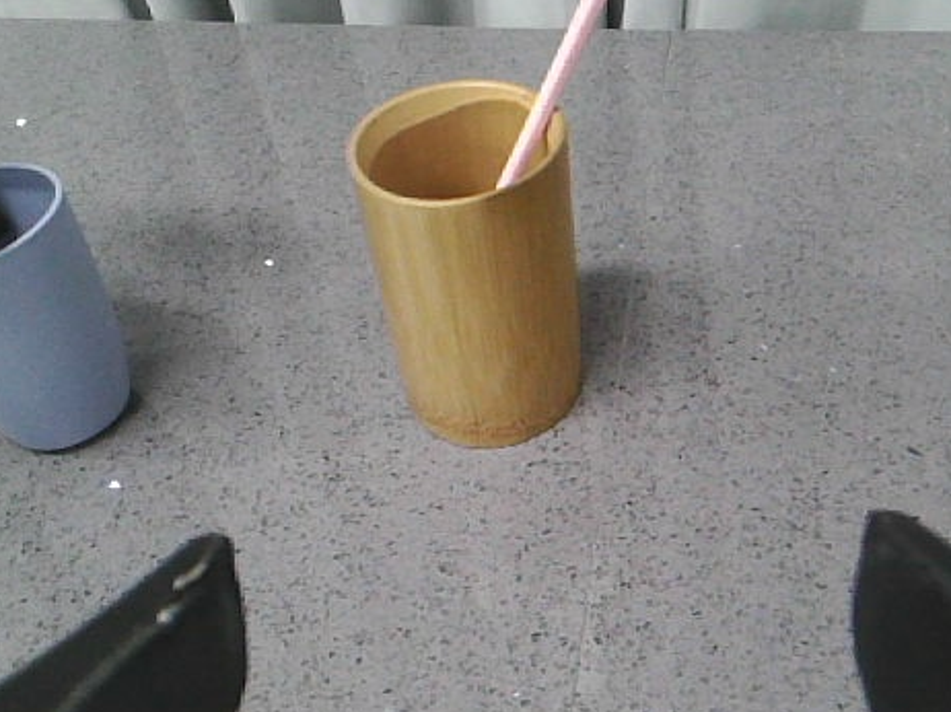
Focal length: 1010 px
<question>Tell me how wide the bamboo holder is.</question>
<answer>0.074 m.</answer>
<question>From end to end, how long is the bamboo holder?</question>
<answer>0.146 m.</answer>
<question>How far away from the viewer does the bamboo holder sit?</question>
<answer>0.347 m.</answer>
<question>How far back from the lens is the pink chopstick?</question>
<answer>0.350 m.</answer>
